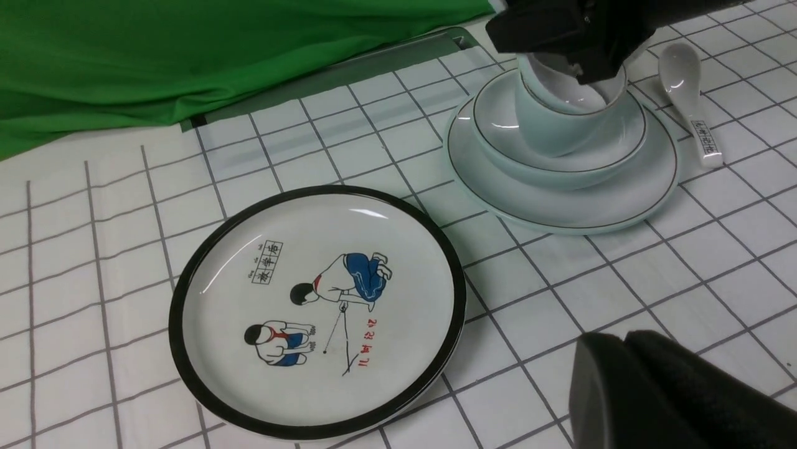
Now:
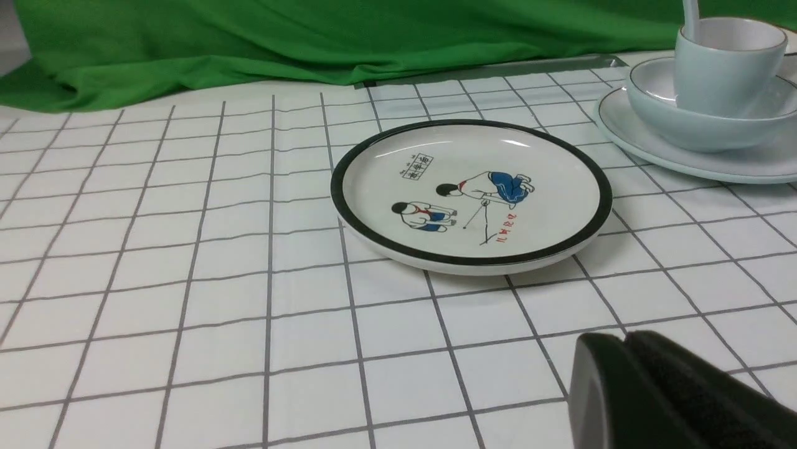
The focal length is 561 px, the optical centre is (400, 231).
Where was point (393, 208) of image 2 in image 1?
[246, 337]
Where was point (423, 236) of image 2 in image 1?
[283, 376]
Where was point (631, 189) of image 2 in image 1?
[486, 247]
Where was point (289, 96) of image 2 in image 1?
[105, 158]
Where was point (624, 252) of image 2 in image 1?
[484, 346]
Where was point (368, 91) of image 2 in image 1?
[198, 134]
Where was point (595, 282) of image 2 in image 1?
[458, 397]
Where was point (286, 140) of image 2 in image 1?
[111, 237]
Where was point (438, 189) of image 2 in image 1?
[292, 295]
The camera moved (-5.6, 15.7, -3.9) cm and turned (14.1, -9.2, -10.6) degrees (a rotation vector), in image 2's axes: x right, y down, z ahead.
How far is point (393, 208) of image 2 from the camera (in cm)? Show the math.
Same point in image 1: (246, 337)
Lens distortion: small
Without the rotation = (246, 337) rotated by (-14.1, 9.2, 10.6) degrees = (301, 459)
Shift in y = 459 − 208 = 251 px
Pixels from centre = 459 − 231 = 228 px
Depth = (focal length × move down − pixels from centre × move ahead) ÷ shift = (561 × 15.7 − 228 × (-3.9)) ÷ 251 = (8807.7 − (-889.2)) ÷ 251 = 9696.9 ÷ 251 = 38.6 cm
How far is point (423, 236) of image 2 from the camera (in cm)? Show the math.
Same point in image 1: (283, 376)
Lens distortion: small
Without the rotation = (283, 376) rotated by (-14.1, 9.2, 10.6) degrees = (328, 512)
Shift in y = 512 − 236 = 276 px
Pixels from centre = 512 − 231 = 281 px
Depth = (focal length × move down − pixels from centre × move ahead) ÷ shift = (561 × 15.7 − 281 × (-3.9)) ÷ 276 = (8807.7 − (-1095.9)) ÷ 276 = 9903.6 ÷ 276 = 35.9 cm
